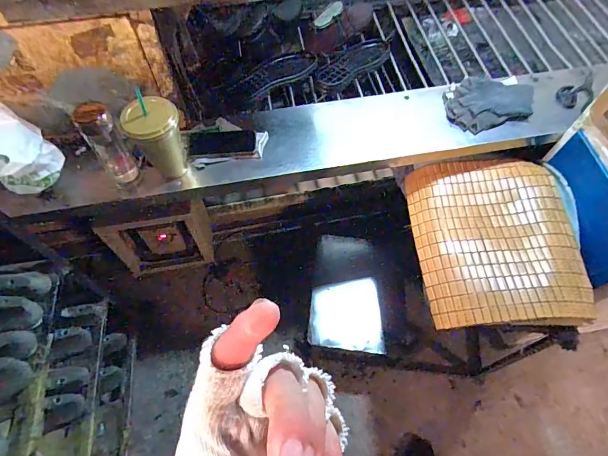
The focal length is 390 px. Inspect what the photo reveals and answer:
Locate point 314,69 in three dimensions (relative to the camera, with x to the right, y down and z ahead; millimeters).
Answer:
(29, -455, 1115)

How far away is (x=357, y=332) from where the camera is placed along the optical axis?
1219mm

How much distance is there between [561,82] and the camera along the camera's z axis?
1.065m

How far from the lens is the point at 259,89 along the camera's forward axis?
107.7 cm

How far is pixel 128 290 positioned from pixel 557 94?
1.295 meters

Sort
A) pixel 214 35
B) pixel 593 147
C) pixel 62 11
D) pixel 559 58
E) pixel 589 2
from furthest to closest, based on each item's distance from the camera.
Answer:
pixel 589 2
pixel 559 58
pixel 214 35
pixel 593 147
pixel 62 11

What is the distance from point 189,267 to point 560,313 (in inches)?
38.29

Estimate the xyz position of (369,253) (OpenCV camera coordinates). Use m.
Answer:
(0.243, 0.094, 1.442)

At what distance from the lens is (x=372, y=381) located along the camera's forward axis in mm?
1330

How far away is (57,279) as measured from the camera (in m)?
0.867

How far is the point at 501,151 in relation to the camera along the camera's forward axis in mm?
1012

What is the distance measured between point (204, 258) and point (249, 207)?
0.253 metres

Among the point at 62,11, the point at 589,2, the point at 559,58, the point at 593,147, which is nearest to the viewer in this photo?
the point at 62,11

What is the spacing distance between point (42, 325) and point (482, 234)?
101.8 cm

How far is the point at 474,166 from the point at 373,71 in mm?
395

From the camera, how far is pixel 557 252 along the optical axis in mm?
899

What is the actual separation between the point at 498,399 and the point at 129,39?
1469mm

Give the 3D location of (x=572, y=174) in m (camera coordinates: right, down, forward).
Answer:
(0.676, -0.135, 0.976)

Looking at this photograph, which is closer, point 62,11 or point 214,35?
point 62,11

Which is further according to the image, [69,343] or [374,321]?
[374,321]

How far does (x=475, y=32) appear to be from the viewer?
1.296m

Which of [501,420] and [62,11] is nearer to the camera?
[62,11]

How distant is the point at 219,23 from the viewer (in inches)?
40.59
